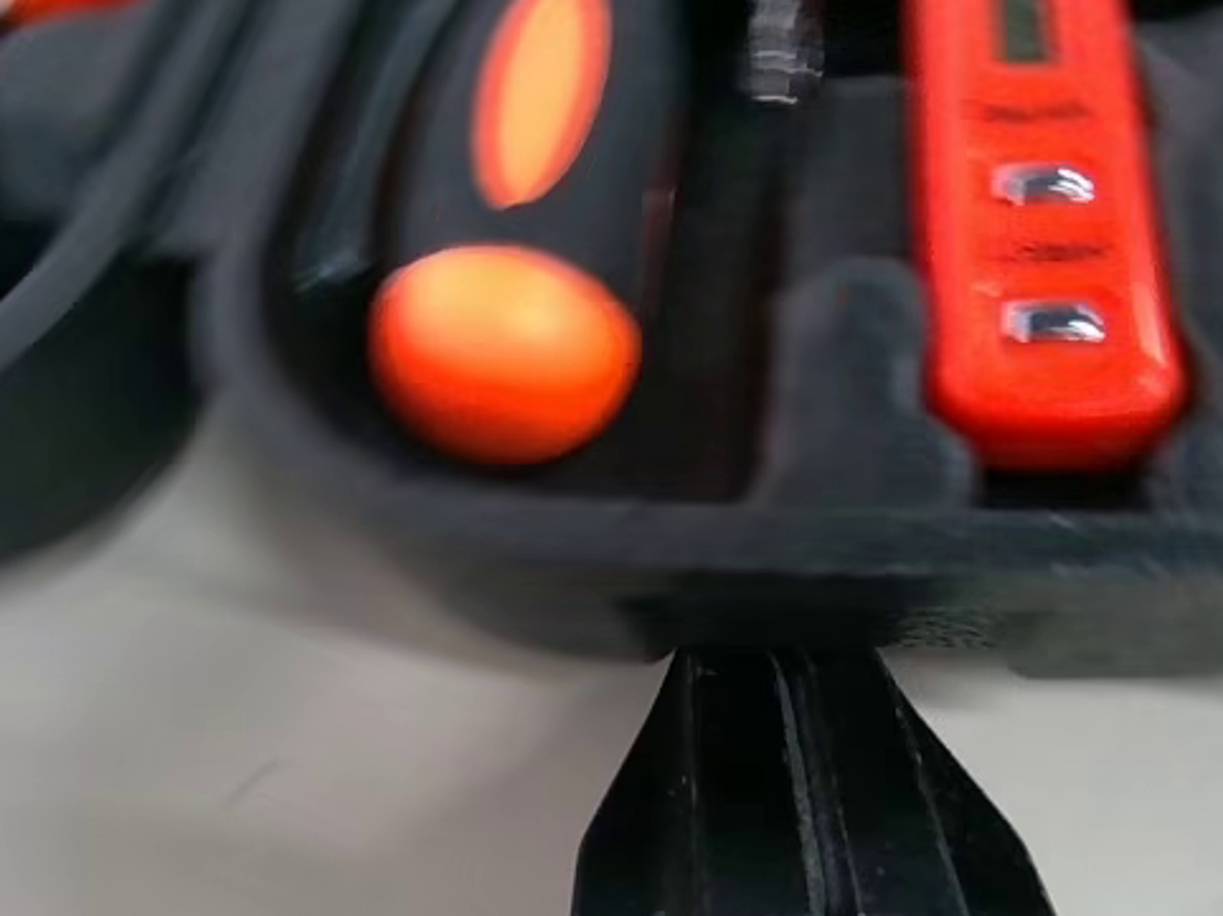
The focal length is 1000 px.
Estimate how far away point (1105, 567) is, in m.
0.066
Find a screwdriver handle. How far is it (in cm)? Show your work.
Position in the image: (513, 255)
Endpoints: (388, 197), (650, 229)
Span in the image = √((650 − 388)² + (229 − 197)²) = 264 px
Real span ≈ 2.5 cm
Depth = focal length × real span / span in the image = 1000 × 2.5 / 264 = 9.5 cm
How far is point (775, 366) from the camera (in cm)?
8.7
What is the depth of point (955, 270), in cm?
8.7
